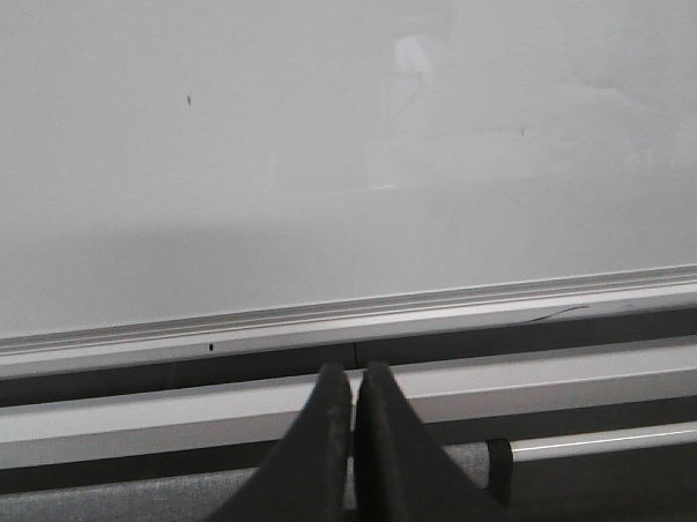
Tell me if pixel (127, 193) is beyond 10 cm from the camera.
yes
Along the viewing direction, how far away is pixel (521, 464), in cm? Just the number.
29.7
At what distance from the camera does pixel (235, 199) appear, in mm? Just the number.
192
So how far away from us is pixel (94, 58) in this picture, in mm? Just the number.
163
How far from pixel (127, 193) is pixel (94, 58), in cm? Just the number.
4.4
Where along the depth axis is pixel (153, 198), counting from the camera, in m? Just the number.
0.190
